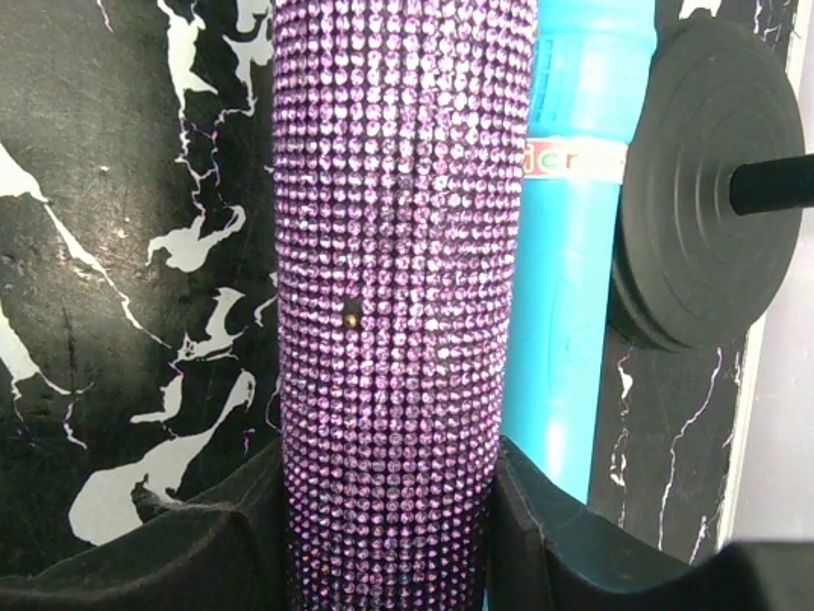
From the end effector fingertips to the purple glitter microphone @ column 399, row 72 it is 0.08 m.
